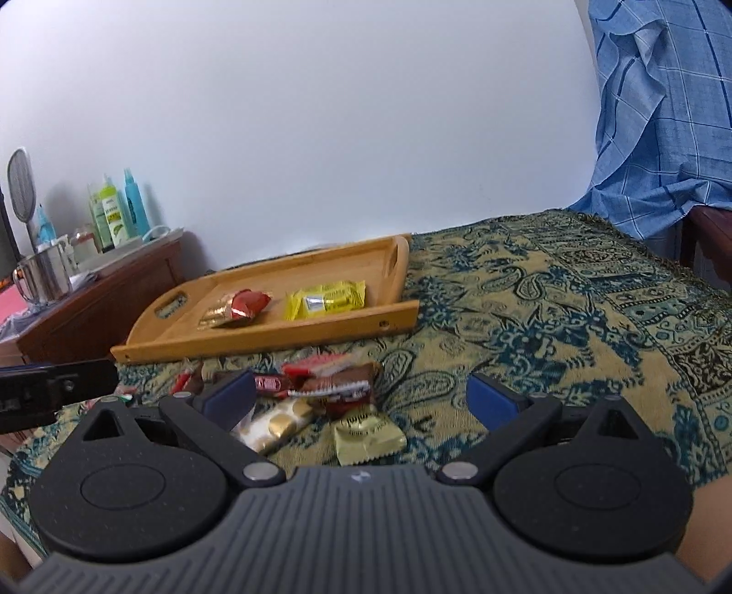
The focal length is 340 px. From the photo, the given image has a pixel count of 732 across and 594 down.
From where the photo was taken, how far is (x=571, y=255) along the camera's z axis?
0.37 meters

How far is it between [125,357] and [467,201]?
672 millimetres

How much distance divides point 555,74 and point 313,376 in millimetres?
755

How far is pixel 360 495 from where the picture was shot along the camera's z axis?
5.1 centimetres

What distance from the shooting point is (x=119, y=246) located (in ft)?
1.80

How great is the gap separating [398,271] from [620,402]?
270 mm

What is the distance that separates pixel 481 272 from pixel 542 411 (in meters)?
0.32

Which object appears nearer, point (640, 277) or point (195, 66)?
point (640, 277)

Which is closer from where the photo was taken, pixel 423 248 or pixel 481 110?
pixel 423 248

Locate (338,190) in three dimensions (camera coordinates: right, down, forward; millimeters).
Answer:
(-52, -216, 702)

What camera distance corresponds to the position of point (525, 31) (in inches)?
19.79

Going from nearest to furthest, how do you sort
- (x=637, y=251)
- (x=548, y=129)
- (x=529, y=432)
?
(x=529, y=432) → (x=637, y=251) → (x=548, y=129)

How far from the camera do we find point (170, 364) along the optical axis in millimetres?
336

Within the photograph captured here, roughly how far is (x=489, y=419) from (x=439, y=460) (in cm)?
8.3

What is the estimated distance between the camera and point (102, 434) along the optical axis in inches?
2.45

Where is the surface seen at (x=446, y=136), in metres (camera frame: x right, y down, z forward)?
(0.170, -0.317, 0.631)

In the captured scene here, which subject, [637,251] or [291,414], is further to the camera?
[637,251]

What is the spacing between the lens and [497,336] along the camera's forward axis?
0.26 m

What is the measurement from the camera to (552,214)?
1.859 feet

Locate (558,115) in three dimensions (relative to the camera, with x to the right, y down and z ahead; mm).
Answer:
(419, -378, 573)

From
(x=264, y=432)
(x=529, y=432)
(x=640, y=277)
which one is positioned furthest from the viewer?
(x=640, y=277)

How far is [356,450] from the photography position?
0.589 ft

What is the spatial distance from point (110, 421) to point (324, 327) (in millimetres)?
229
